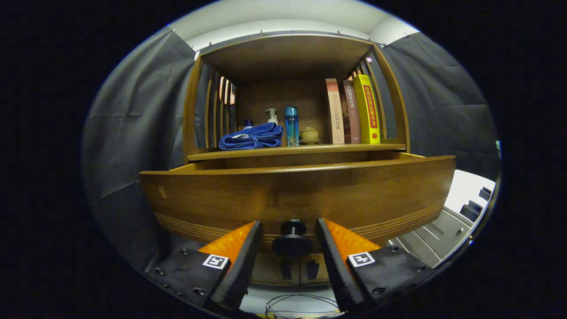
In this photo, of the surface at (334, 62) and the surface at (298, 196), the one closer to the camera is the surface at (298, 196).
The surface at (224, 79) has a depth from the camera of 48 cm.
The distance from the camera to the surface at (284, 223) is 15 cm.
Looking through the camera, the surface at (271, 144) is about 43 cm away.
Of the surface at (402, 108) and the surface at (190, 86), the lower depth value goes to the surface at (402, 108).
The surface at (190, 86) and the surface at (224, 79) are 26 cm apart.
